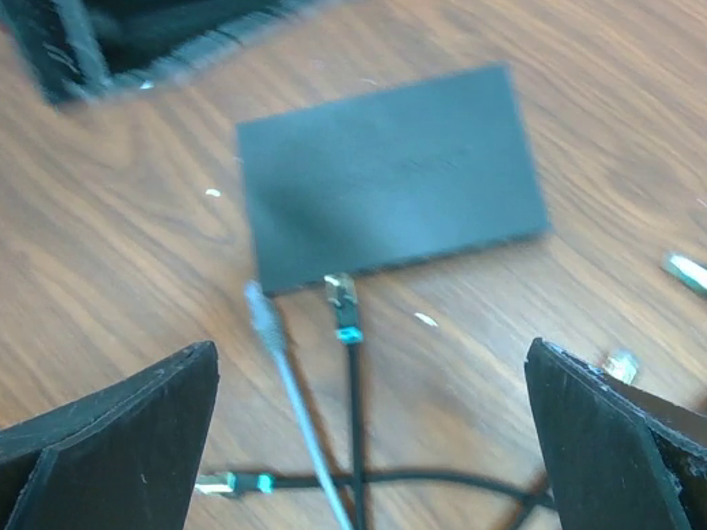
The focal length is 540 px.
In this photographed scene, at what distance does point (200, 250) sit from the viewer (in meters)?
0.328

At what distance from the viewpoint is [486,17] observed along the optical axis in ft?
1.088

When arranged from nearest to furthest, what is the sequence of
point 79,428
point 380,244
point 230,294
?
1. point 79,428
2. point 380,244
3. point 230,294

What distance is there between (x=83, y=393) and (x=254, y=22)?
28.1cm

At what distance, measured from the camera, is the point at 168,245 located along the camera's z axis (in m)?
0.332

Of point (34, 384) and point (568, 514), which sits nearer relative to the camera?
point (568, 514)

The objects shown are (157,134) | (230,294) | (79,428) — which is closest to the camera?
(79,428)

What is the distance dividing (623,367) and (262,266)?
0.202 metres

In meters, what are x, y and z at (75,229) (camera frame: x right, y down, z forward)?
(-0.175, -0.022, 0.344)

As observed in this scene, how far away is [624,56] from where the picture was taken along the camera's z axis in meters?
0.314

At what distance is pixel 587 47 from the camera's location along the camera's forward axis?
1.046 feet

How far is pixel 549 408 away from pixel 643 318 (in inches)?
7.50

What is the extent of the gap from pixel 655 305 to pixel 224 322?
243 mm

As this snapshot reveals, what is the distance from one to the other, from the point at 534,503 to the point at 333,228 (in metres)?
0.180

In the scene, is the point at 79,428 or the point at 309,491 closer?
the point at 79,428

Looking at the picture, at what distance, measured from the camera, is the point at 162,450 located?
0.112 metres

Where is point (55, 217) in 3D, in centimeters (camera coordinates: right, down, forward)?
(-19.0, -3.0, 34.7)

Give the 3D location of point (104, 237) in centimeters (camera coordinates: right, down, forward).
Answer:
(-15.5, -1.7, 33.9)

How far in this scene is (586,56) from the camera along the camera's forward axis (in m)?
0.318

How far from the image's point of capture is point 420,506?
0.919 ft

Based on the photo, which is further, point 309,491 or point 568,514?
point 309,491

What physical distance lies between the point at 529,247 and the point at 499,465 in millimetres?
121

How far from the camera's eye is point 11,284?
0.343 meters
